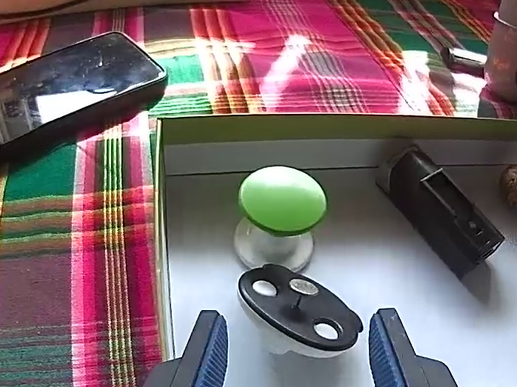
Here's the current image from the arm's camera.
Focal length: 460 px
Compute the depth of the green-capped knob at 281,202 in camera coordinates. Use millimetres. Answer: Approx. 170 millimetres
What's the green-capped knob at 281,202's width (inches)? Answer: Approx. 1.3 inches
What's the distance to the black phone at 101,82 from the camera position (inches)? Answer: Approx. 9.3 inches
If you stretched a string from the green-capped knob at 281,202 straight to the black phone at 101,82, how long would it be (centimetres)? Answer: Approx. 14.1 centimetres
